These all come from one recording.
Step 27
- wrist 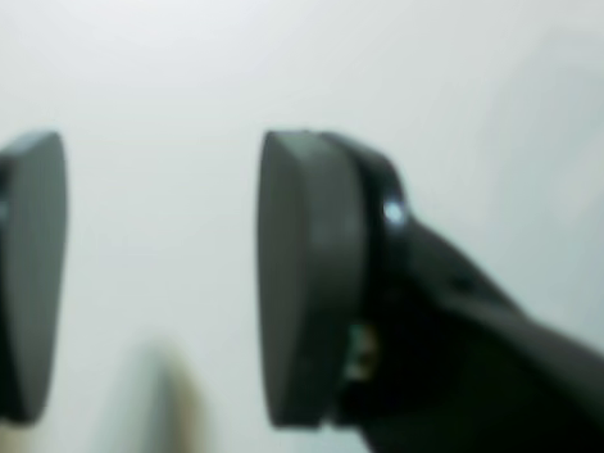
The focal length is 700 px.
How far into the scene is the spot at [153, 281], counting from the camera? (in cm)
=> 17.2 cm.
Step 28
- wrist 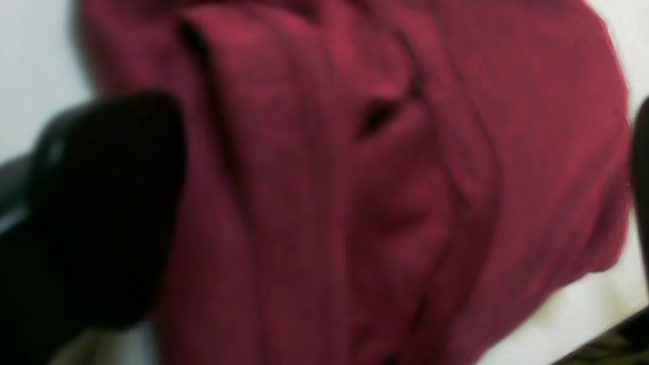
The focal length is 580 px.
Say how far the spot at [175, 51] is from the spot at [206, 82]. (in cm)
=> 1.1 cm.
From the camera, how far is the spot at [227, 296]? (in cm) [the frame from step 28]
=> 13.3 cm.
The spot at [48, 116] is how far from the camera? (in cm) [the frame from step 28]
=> 13.7 cm.
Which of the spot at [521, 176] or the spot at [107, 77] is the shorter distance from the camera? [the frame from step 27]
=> The spot at [107, 77].
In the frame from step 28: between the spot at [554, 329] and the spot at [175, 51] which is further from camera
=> The spot at [554, 329].
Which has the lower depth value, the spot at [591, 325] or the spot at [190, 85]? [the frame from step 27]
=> The spot at [190, 85].
